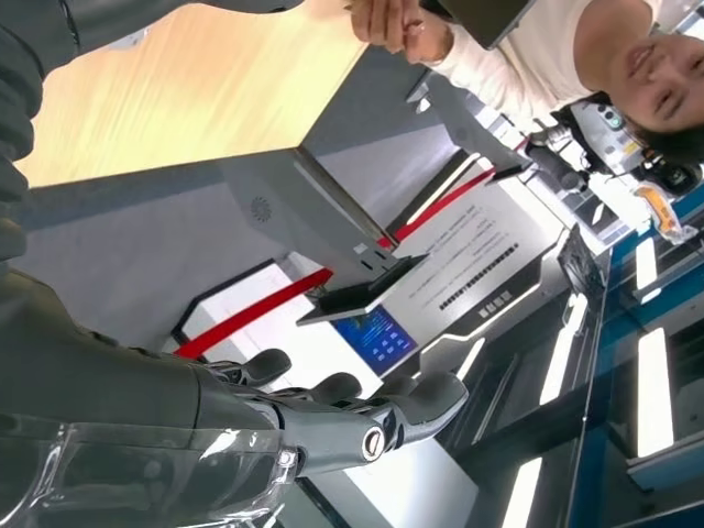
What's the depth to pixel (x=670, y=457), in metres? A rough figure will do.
2.30 m
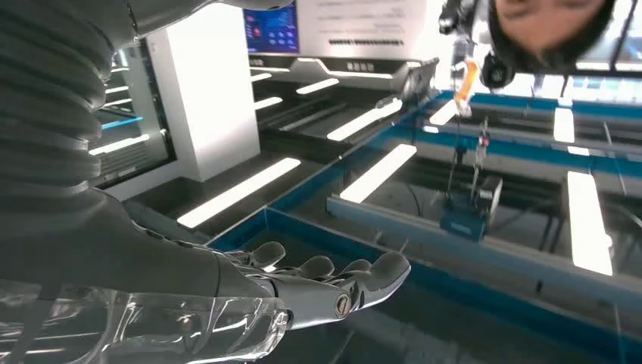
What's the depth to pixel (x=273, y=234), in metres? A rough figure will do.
2.45 m
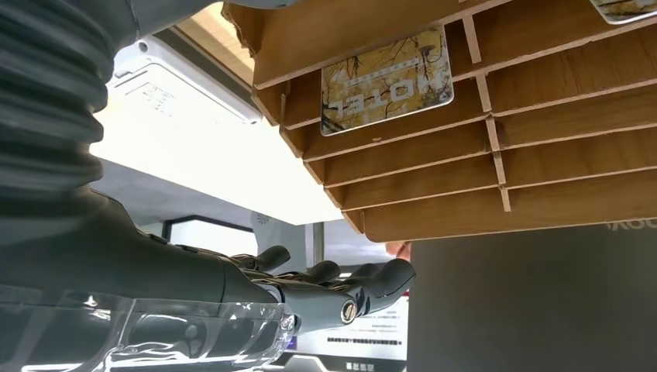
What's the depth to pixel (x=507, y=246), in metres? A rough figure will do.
0.26 m
